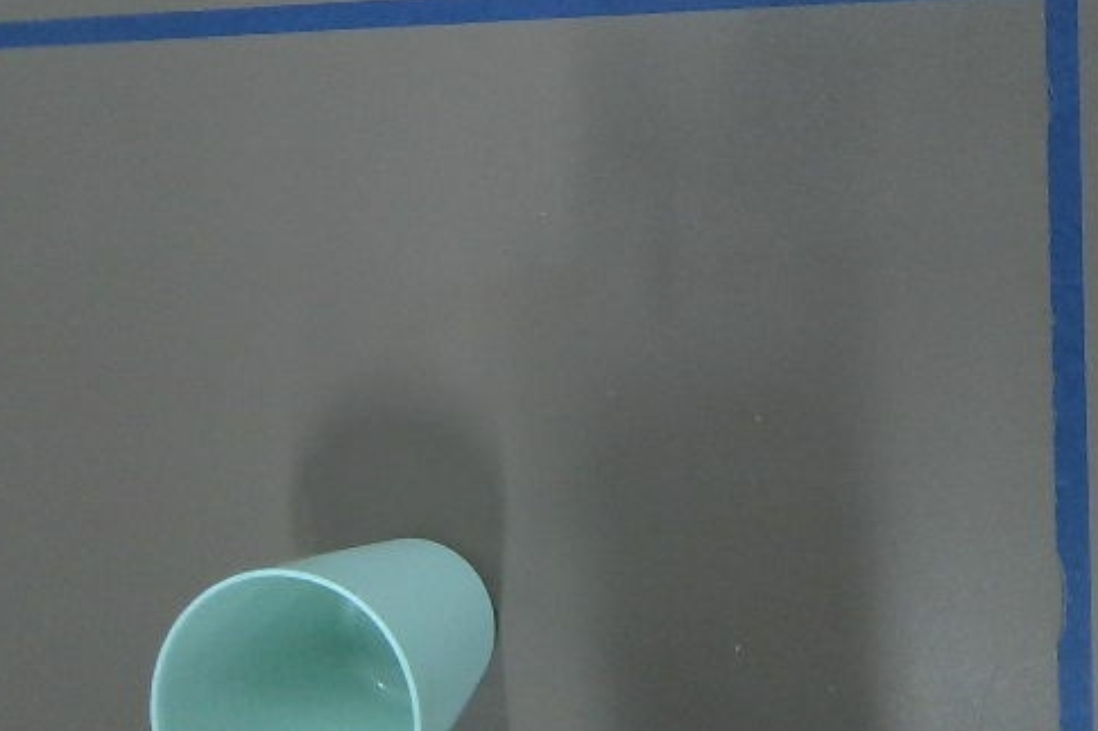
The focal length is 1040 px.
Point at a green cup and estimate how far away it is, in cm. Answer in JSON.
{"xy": [322, 673], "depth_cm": 34.4}
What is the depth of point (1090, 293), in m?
0.327
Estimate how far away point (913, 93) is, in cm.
33.9
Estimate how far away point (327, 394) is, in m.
0.366
